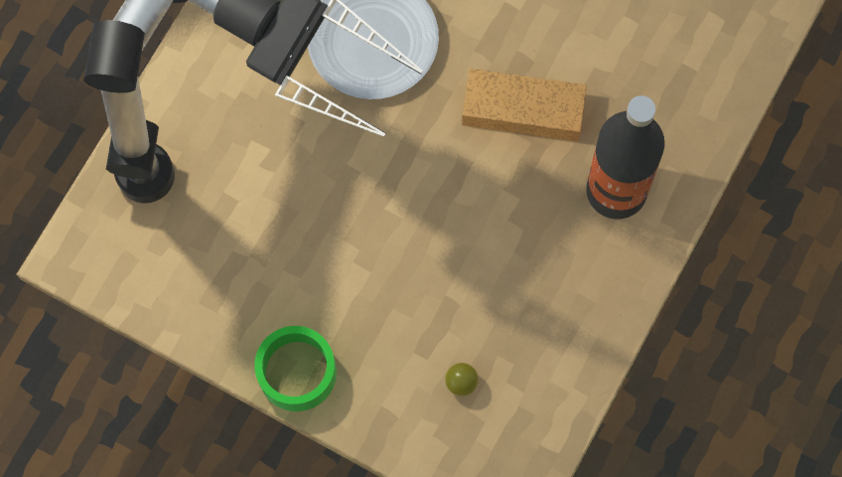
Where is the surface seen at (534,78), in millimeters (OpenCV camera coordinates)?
(140, -198, 2375)

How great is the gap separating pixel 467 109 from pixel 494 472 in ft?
1.46

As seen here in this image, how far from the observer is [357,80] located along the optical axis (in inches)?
94.80

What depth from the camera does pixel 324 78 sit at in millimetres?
2393

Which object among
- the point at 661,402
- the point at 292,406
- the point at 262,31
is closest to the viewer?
the point at 262,31

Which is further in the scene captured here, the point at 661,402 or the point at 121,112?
the point at 661,402

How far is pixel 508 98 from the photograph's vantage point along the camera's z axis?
2368 mm

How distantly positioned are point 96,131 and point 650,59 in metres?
1.10

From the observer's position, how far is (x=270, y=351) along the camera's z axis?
2.30 meters

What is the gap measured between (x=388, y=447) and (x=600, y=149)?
0.44 m

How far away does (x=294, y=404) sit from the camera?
226.5 cm

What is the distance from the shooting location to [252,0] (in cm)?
200.8

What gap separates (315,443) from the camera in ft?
9.89

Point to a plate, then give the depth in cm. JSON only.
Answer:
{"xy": [365, 62], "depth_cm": 241.9}

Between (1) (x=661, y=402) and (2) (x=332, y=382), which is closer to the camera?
(2) (x=332, y=382)

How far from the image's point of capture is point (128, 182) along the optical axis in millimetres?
2348

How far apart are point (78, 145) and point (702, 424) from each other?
1102 mm

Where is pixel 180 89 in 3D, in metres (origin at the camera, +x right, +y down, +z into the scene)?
(-0.302, -0.186, 2.416)
